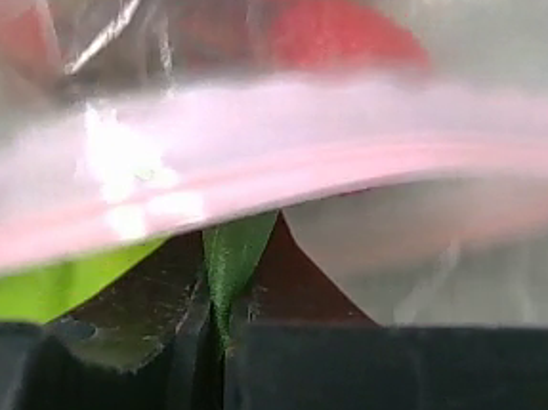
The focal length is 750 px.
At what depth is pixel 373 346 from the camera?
0.03 metres

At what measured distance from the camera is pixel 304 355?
0.03 meters

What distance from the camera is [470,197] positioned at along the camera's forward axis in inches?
7.91

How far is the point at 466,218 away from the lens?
20.2 centimetres

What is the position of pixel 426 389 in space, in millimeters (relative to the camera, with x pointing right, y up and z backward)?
(6, -8, -33)

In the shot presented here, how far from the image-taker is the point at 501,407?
0.03m

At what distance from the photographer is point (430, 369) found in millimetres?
34

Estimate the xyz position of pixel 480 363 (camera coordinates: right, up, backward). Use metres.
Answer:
(0.009, -0.007, -0.034)

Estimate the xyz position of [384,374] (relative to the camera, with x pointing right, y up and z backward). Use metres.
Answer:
(0.005, -0.007, -0.034)

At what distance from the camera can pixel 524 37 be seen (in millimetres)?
204

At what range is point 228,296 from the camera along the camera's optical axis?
9.0 cm

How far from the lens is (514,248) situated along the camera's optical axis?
0.665 ft
